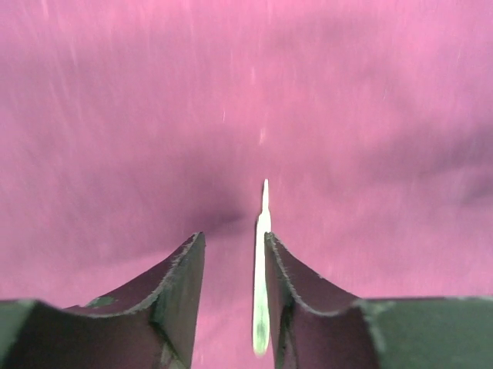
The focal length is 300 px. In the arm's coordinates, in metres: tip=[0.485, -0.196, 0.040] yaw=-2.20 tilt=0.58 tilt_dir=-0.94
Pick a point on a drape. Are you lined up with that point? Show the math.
Drape: at (231, 92)
Where the gripper would land: (229, 221)
Gap right in the image ~ 0.001 m
Gap up in the image ~ 0.068 m
Image right, in the arm's axes = (cos(yaw), sin(yaw)) = (cos(-2.20), sin(-2.20)) = (-0.589, -0.808)
Image up, in the arm's axes = (-sin(yaw), cos(yaw)) = (0.808, -0.589)
Move = gap right * image right + gap up * image up = 0.001 * (-0.589, -0.808) + 0.068 * (0.808, -0.589) = (0.054, -0.041) m
Goal = tip + move = (0.485, -0.196) + (0.054, -0.041) = (0.539, -0.237) m
Length of the move = sqrt(0.054**2 + (-0.041)**2) = 0.068 m
Lined up (within 0.02 m)? 0.068 >= 0.02, so no
